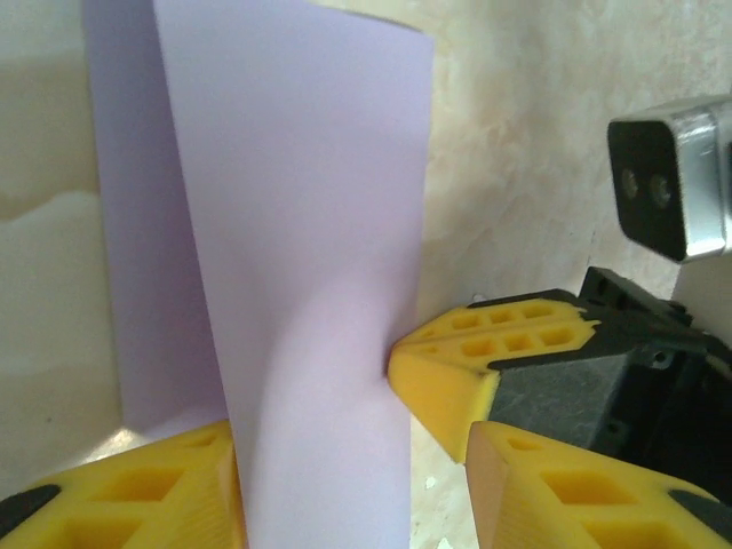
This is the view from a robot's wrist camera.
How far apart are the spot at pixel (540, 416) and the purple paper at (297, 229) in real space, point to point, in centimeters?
8.5 centimeters.

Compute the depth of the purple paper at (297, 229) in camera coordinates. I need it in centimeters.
12.3 centimeters.

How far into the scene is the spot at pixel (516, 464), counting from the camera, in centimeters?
7.1 centimeters.

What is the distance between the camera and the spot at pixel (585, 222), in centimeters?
25.4 centimeters.

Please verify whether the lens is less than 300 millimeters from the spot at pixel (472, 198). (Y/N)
Y.

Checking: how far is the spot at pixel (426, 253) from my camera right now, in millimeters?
161 millimeters.

